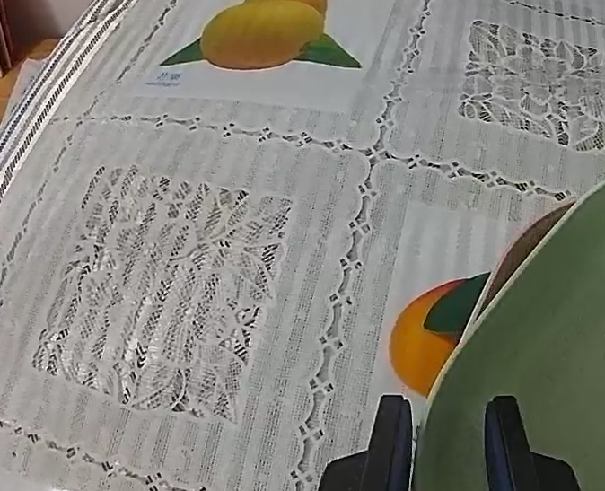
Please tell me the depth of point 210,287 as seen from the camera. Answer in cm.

Roughly 17.5 cm

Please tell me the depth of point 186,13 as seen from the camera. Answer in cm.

Roughly 25.3 cm

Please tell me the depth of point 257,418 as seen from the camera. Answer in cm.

Roughly 15.2 cm

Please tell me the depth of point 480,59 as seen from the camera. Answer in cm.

Roughly 21.7 cm

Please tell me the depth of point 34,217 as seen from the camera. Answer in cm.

Roughly 19.9 cm

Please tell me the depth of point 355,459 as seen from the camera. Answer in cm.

Roughly 9.3 cm

